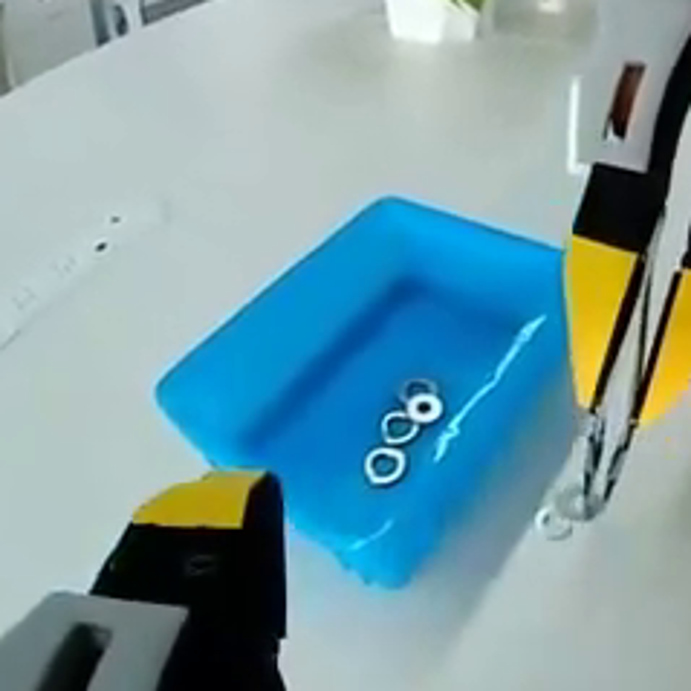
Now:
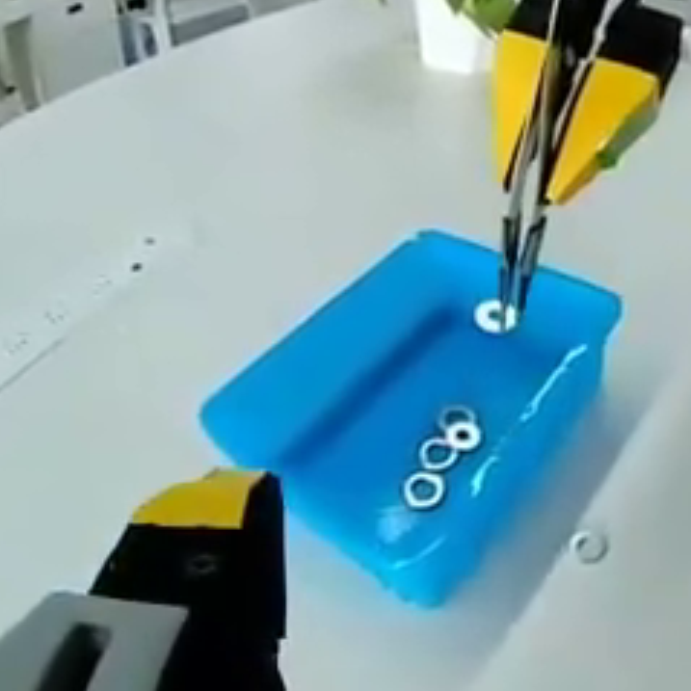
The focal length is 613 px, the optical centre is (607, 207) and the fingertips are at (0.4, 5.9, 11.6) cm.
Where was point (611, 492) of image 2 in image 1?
[578, 466]
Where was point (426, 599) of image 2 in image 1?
[389, 580]
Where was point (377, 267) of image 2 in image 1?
[334, 236]
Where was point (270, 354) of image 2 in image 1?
[225, 328]
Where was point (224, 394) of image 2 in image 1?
[179, 370]
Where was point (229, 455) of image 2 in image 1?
[188, 434]
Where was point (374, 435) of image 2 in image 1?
[332, 409]
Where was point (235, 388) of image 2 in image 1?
[191, 364]
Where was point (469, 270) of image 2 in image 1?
[427, 236]
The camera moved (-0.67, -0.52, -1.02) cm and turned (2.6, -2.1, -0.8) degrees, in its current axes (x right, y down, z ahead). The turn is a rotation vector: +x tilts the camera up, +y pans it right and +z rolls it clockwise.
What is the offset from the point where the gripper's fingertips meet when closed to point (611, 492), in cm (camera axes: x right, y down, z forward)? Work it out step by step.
Same point in image 1: (578, 466)
Lens distortion: too large to triangulate
Depth: about 25.0 cm
Right of the camera: about 0.2 cm
Down from the camera: about 12.6 cm
Offset = (right, down, depth) - fingertips = (0.2, 12.6, 25.0) - (0.4, 5.9, 11.6) = (-0.2, 6.7, 13.4) cm
Between the fingers? no
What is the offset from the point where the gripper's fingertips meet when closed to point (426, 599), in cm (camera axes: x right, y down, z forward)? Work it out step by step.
Same point in image 1: (389, 580)
Lens distortion: too large to triangulate
Depth: about 18.6 cm
Right of the camera: about -6.7 cm
Down from the camera: about 14.6 cm
Offset = (right, down, depth) - fingertips = (-6.7, 14.6, 18.6) - (0.4, 5.9, 11.6) = (-7.1, 8.7, 7.0) cm
Between the fingers? no
